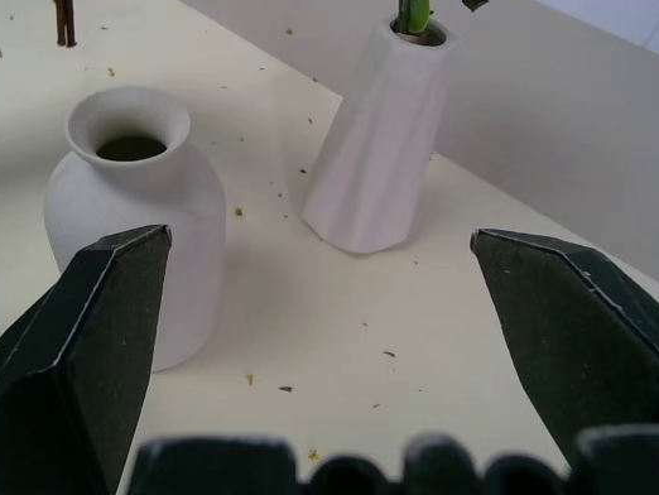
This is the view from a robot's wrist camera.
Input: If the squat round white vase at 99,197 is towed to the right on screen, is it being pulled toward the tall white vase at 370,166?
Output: yes
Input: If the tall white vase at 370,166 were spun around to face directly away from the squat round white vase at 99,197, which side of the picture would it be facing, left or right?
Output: right
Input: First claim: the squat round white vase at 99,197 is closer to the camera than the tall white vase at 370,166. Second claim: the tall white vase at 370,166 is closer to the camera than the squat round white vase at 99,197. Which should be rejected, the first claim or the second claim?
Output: the second claim
